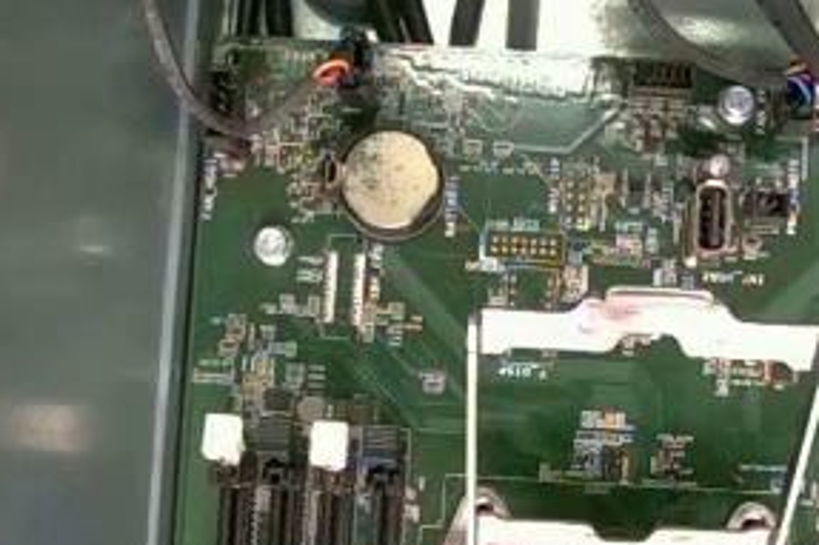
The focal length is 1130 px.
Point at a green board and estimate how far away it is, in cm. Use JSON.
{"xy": [589, 107], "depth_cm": 23.7}
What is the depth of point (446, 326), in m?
0.234
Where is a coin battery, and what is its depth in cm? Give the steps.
Position in the image: (392, 181)
Endpoints: (353, 146), (429, 222)
Span in the image = sqrt((429 - 353)**2 + (222 - 146)**2) = 107 px
Physical span ~ 2.2 cm
Depth = focal length * physical span / span in the image = 1130 * 2.2 / 107 = 23.2 cm
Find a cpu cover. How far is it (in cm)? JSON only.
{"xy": [649, 329], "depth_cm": 23.2}
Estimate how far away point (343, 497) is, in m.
0.228
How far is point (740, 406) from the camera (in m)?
0.235
